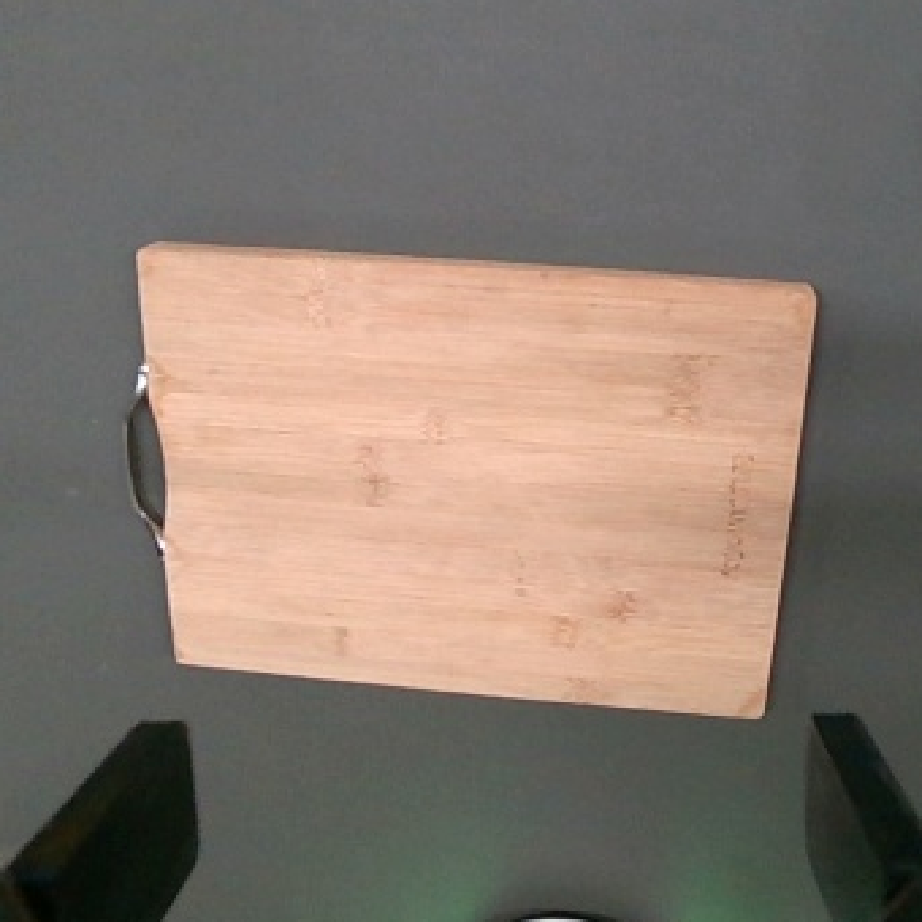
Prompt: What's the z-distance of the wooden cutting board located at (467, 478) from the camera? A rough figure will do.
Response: 535 millimeters

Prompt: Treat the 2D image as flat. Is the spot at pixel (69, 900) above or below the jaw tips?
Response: Below

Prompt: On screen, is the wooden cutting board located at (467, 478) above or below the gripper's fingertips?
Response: Above

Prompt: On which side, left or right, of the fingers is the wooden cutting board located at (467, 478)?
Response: Left

